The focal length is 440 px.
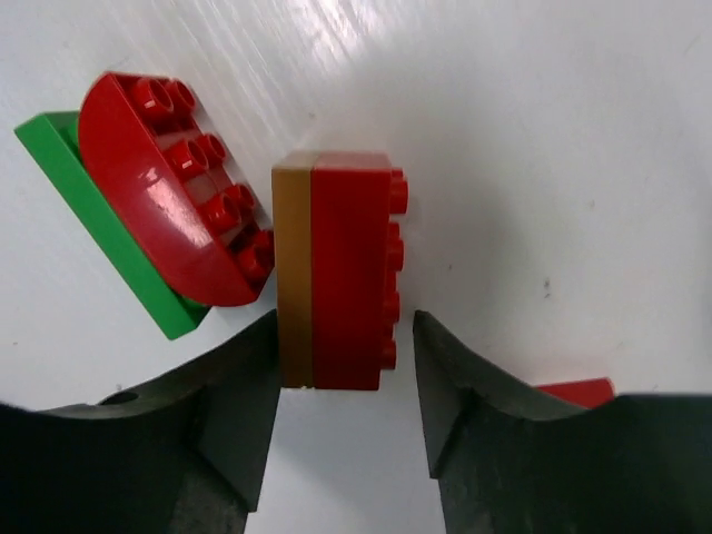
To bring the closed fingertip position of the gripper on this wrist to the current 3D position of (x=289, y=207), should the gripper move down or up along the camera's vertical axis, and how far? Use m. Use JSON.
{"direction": "up", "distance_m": 0.033}

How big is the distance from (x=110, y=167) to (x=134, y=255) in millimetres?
22

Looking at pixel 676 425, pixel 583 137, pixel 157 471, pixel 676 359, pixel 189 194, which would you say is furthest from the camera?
pixel 676 359

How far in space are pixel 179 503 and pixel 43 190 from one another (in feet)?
0.381

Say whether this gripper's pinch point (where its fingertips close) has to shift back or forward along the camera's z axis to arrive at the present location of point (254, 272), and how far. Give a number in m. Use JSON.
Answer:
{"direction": "back", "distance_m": 0.033}

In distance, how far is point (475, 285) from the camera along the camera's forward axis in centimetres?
14.6

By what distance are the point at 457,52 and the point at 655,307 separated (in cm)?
10.8

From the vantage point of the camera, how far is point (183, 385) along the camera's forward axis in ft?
0.270

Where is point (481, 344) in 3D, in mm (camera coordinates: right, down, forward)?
(41, 28, 155)

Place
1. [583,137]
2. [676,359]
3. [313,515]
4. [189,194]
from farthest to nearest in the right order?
[313,515]
[676,359]
[583,137]
[189,194]

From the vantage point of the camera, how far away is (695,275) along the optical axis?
144 millimetres

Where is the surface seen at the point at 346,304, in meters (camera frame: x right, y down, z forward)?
(-0.005, 0.011, 0.119)

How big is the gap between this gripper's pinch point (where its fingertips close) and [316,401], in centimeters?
3.8

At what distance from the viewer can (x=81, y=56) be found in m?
0.122

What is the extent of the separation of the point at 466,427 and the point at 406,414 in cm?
10.0

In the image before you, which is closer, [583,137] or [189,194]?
[189,194]

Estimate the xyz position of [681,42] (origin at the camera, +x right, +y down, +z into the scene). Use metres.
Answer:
(0.087, -0.061, 0.119)

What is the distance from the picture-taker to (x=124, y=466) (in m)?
0.054

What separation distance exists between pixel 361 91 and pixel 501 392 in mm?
89

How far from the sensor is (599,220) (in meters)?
0.138

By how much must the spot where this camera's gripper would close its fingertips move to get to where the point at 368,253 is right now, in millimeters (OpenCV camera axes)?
(7, -22, -36)

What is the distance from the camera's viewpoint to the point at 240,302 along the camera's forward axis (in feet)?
0.382

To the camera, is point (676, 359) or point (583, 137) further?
point (676, 359)

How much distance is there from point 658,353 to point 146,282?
170mm

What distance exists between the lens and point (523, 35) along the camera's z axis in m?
0.118

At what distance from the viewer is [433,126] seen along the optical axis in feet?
0.419
